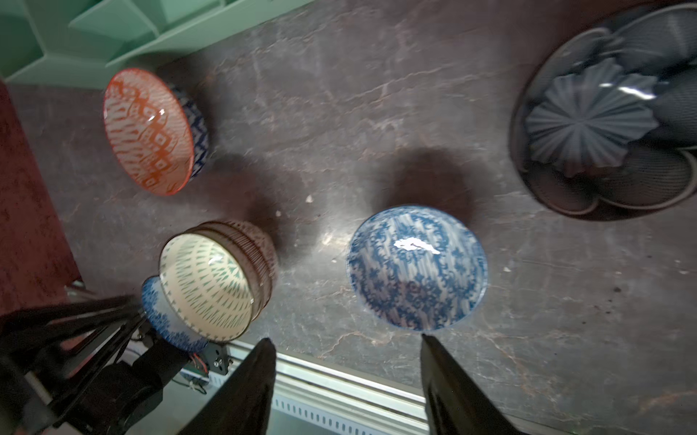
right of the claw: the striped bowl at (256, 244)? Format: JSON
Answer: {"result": false}
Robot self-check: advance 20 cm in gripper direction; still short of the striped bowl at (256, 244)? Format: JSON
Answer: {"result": false}
